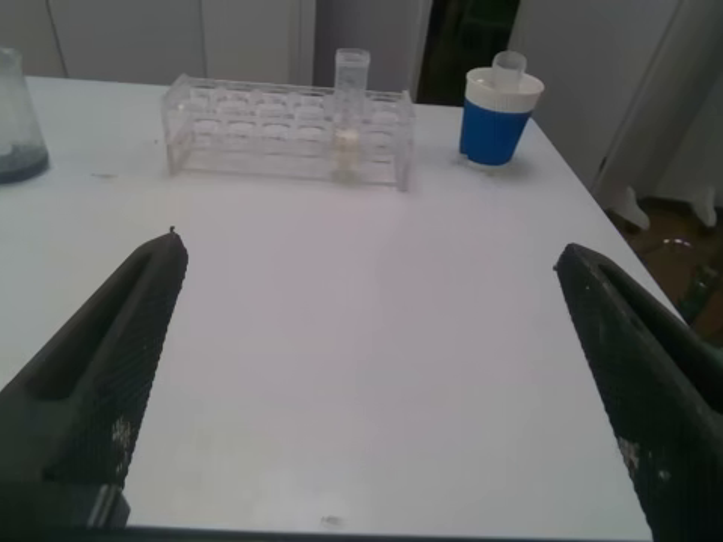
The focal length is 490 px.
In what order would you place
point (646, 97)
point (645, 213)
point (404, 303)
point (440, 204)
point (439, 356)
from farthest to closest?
point (645, 213), point (646, 97), point (440, 204), point (404, 303), point (439, 356)

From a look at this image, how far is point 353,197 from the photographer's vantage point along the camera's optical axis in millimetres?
472

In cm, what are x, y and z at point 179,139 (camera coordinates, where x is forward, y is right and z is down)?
(47.6, -18.1, -13.1)

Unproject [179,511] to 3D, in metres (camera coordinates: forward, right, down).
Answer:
(0.234, -0.090, 0.119)

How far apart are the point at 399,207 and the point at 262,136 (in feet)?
0.53

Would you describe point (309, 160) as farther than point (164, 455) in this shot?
Yes

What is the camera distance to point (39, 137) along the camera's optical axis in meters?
0.45

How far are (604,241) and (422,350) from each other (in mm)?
233

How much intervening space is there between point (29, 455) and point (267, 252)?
33.6cm

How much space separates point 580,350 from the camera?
346 millimetres

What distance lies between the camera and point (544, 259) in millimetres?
425

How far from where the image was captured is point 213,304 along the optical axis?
1.125 ft

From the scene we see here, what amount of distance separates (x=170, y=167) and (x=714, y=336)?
1503mm

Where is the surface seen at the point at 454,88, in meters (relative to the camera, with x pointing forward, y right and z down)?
(2.883, 0.532, -1.062)

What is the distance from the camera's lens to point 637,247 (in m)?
1.72

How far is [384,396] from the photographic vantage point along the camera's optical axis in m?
0.30

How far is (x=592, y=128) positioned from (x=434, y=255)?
4.624 ft

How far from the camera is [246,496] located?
244 mm

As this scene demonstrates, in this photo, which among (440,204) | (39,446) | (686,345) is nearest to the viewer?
(39,446)

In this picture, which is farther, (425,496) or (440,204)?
(440,204)

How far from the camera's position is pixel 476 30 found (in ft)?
8.66

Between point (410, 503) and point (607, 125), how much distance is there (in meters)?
1.60

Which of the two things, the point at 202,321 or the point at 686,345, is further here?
the point at 202,321
